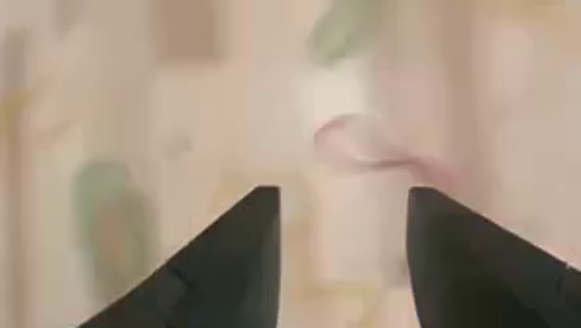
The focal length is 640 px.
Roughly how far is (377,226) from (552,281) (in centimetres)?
33.2

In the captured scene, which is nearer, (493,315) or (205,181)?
(493,315)

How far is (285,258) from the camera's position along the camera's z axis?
392 millimetres

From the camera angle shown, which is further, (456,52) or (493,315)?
(456,52)

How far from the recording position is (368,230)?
0.402 m

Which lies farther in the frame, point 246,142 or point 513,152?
point 513,152

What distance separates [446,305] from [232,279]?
3.3 cm

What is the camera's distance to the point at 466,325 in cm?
8.3

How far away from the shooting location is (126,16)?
0.381 metres

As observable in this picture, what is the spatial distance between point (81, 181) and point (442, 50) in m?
0.242

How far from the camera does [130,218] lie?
0.377 meters

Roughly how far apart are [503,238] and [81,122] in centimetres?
32.8

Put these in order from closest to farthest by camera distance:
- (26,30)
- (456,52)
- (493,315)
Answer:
(493,315)
(26,30)
(456,52)

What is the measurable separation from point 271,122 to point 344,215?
7.3 centimetres

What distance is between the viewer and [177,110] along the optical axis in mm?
384

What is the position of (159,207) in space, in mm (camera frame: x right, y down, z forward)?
(-77, 25, 380)

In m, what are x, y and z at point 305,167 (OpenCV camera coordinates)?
(0.009, 0.002, 0.396)

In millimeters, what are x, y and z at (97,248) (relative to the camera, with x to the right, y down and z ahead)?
(-112, 48, 373)

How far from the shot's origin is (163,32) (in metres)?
0.384

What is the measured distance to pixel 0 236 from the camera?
0.365 meters

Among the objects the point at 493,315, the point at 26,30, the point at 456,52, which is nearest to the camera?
the point at 493,315

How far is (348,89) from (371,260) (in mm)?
107

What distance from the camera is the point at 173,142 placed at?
1.257 feet
